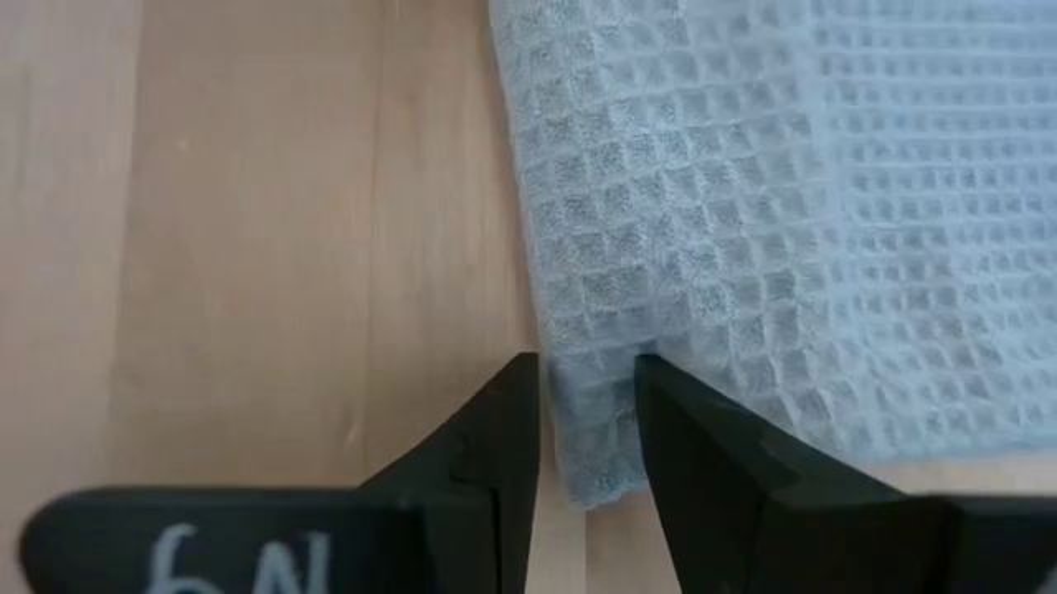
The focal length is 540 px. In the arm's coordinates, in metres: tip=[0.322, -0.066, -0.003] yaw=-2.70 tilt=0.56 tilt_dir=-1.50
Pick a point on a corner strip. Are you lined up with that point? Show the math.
Corner strip: pixel (590, 419)
Spot straight below the gripper: (574, 389)
Offset right in the picture ≈ 0.003 m
Offset up in the picture ≈ -0.007 m
Picture right, in the arm's axes = (cos(yaw), sin(yaw)) = (cos(-2.70), sin(-2.70)) = (-0.904, -0.427)
Picture up, in the arm's axes = (-sin(yaw), cos(yaw)) = (0.427, -0.904)
Move = offset right * picture right + offset up * picture up = 0.003 * (-0.904, -0.427) + (-0.007) * (0.427, -0.904) = (-0.006, 0.005) m
Target = tip + move = (0.322, -0.066) + (-0.006, 0.005) = (0.316, -0.061) m
Length of the move = sqrt((-0.006)^2 + 0.005^2) = 0.008 m
Lined up (within 0.02 m)? 0.008 < 0.02, so yes
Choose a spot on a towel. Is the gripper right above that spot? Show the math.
Towel: pixel (745, 197)
Spot straight below the gripper: (574, 389)
Offset right in the picture ≈ 0.038 m
Offset up in the picture ≈ 0.042 m
Picture right, in the arm's axes = (cos(yaw), sin(yaw)) = (cos(-2.70), sin(-2.70)) = (-0.904, -0.427)
Picture up, in the arm's axes = (-sin(yaw), cos(yaw)) = (0.427, -0.904)
Move = offset right * picture right + offset up * picture up = 0.038 * (-0.904, -0.427) + 0.042 * (0.427, -0.904) = (-0.016, -0.054) m
Target = tip + move = (0.322, -0.066) + (-0.016, -0.054) = (0.306, -0.120) m
Length of the move = sqrt((-0.016)^2 + (-0.054)^2) = 0.056 m
Lined up (within 0.02 m)? 0.056 >= 0.02, so no
